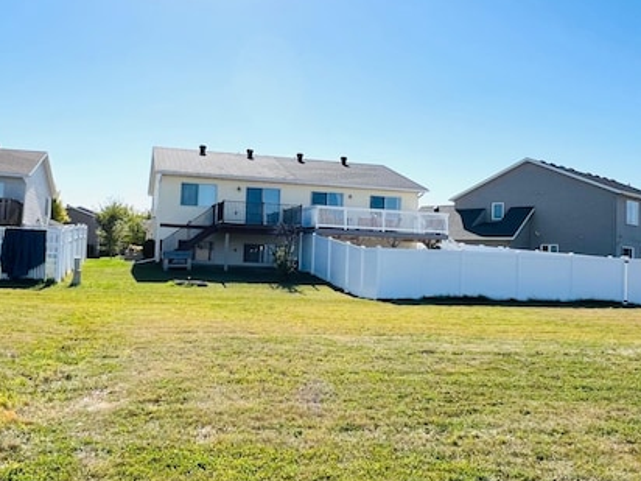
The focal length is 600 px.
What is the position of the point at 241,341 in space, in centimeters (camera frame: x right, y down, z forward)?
(-118, 151, 889)

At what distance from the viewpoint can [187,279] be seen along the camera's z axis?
21.7 metres

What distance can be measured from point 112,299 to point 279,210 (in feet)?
47.8

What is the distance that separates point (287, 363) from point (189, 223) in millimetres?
22330

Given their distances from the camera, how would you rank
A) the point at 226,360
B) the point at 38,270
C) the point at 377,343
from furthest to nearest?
the point at 38,270 > the point at 377,343 > the point at 226,360

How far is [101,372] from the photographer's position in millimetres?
6644

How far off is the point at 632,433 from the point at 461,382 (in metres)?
1.91

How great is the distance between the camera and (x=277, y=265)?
24857 millimetres

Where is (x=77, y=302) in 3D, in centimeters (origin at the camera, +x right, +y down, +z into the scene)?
(-558, 143, 1340)

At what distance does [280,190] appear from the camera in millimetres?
30243

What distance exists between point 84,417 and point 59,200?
39263mm

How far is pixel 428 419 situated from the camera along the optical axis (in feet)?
18.0

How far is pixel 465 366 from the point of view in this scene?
7863mm

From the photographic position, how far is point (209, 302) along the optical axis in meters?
14.7

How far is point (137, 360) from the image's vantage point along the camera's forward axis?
729 cm

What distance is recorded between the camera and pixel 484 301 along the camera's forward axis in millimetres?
20260

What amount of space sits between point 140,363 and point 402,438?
3.58 m

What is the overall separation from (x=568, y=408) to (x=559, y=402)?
0.21 m

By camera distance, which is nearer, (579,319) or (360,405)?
(360,405)

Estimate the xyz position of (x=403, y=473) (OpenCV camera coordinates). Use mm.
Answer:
(567, 1608, 4194)

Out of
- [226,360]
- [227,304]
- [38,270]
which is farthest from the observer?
[38,270]
